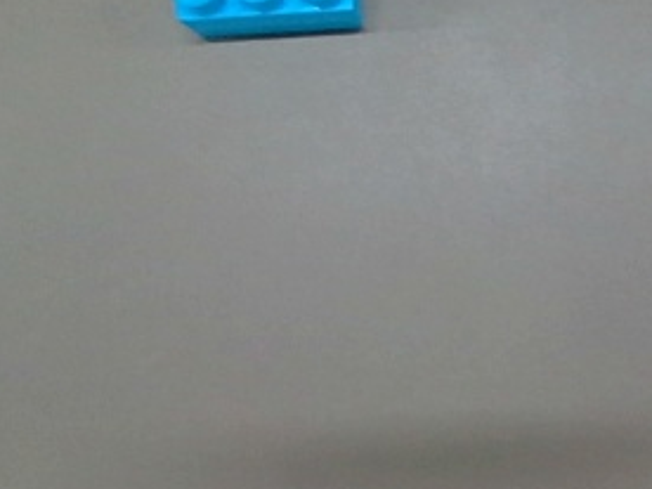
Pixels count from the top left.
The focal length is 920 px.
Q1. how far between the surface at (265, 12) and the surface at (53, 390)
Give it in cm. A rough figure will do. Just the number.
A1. 25

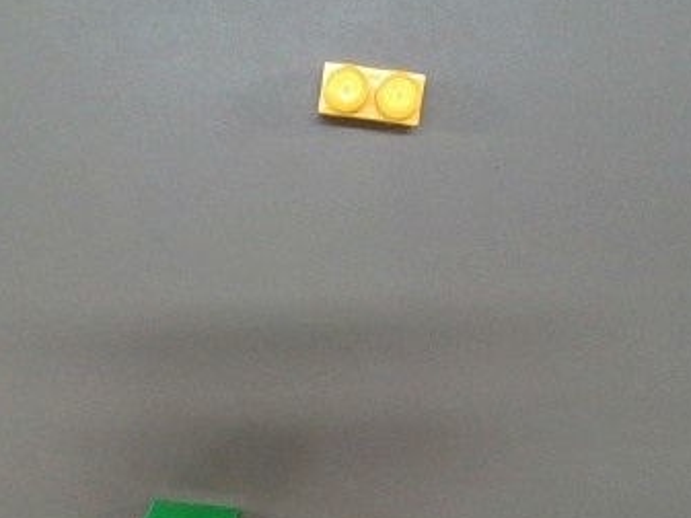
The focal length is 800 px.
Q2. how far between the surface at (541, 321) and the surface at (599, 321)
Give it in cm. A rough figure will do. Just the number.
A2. 4

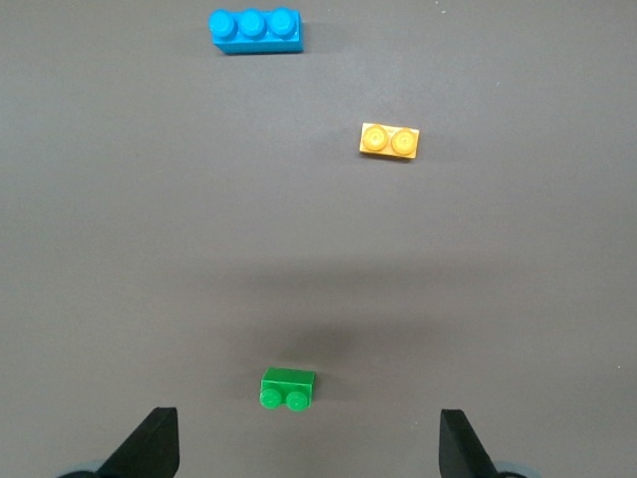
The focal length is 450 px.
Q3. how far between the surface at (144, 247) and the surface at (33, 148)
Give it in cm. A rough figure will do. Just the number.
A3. 18

